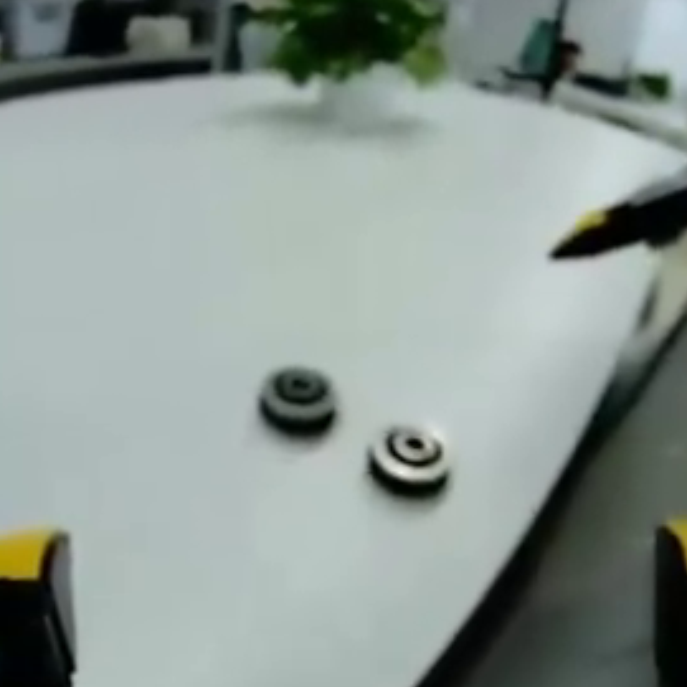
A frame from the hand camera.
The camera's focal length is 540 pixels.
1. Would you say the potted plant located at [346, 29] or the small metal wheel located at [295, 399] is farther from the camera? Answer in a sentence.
That would be the potted plant.
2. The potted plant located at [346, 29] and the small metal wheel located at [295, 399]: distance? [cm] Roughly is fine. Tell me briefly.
roughly 75 cm
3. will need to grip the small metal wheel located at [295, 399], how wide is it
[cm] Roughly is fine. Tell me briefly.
Somewhere near 4 cm.
